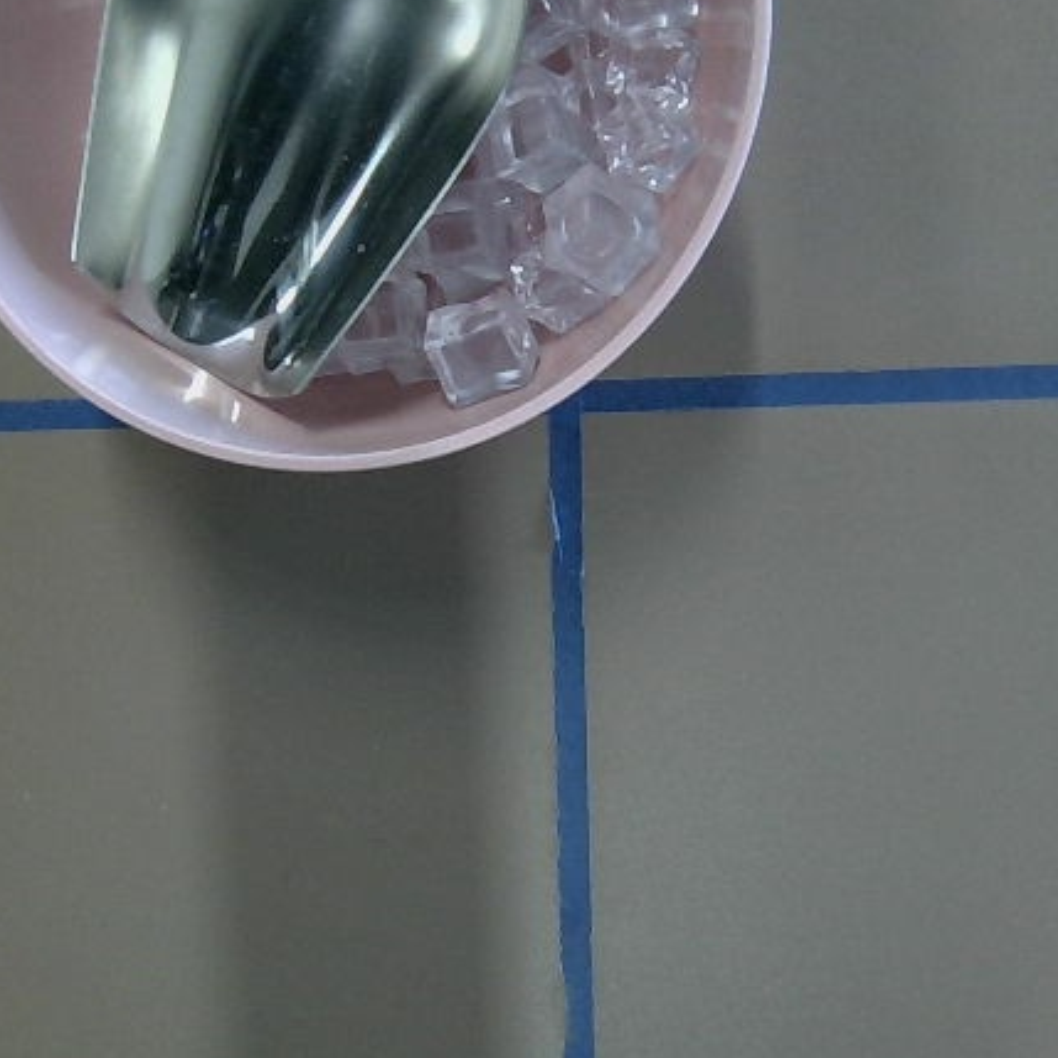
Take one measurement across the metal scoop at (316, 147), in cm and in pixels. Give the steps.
Real size ~ 9.4 cm
Edges: (91, 117), (462, 168)
Size in pixels = sqrt((462 - 91)**2 + (168 - 117)**2) = 374 px
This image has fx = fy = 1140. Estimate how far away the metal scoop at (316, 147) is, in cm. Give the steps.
Distance = focal length * real size / size in pixels = 1140 * 9.4 / 374 = 28.7 cm
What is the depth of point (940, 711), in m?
0.345
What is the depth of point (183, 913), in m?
0.371
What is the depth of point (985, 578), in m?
0.342
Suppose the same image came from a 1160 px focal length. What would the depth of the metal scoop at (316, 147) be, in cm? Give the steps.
Distance = focal length * real size / size in pixels = 1160 * 9.4 / 374 = 29.2 cm
